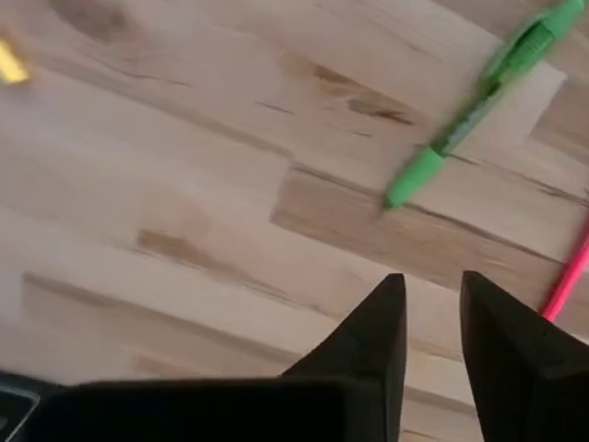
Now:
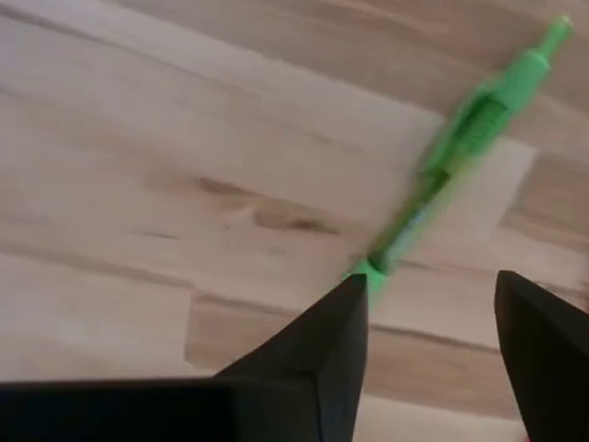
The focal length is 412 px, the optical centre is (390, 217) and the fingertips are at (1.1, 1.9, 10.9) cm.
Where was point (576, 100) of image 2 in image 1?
out of view
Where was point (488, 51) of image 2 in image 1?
out of view
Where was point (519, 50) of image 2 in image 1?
out of view
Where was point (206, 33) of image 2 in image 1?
out of view
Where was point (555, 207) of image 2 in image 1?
[573, 123]
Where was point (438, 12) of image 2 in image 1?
out of view
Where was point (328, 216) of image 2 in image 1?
[407, 110]
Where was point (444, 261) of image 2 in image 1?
[486, 159]
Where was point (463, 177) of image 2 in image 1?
[509, 90]
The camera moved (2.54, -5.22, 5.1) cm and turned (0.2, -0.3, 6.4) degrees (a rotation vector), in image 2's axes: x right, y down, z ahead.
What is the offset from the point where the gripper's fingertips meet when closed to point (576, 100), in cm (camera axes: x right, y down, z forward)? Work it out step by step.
Same point in image 1: out of view, so can't triangulate
Estimated depth ≈ 13.5 cm
Right of the camera = (x - centre x) * depth / focal length = (576 - 390) * 13.5 / 412 = 6.1 cm
Down from the camera = (y - centre y) * depth / focal length = (100 - 217) * 13.5 / 412 = -3.8 cm
From the fingertips = (right, down, depth) - fingertips = (6.1, -3.8, 13.5) - (1.1, 1.9, 10.9) = (5.0, -5.7, 2.6) cm
If I closed now, would that point be between the fingertips? no
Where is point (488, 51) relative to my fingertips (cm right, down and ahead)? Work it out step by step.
Same point in image 1: out of view, so can't triangulate
Estimated depth ≈ 12.7 cm
Right of the camera = (x - centre x) * depth / focal length = (488 - 390) * 12.7 / 412 = 3.0 cm
Down from the camera = (y - centre y) * depth / focal length = (51 - 217) * 12.7 / 412 = -5.1 cm
From the fingertips = (right, down, depth) - fingertips = (3.0, -5.1, 12.7) - (1.1, 1.9, 10.9) = (1.9, -7.0, 1.8) cm
If I closed now, would that point be between the fingertips? no
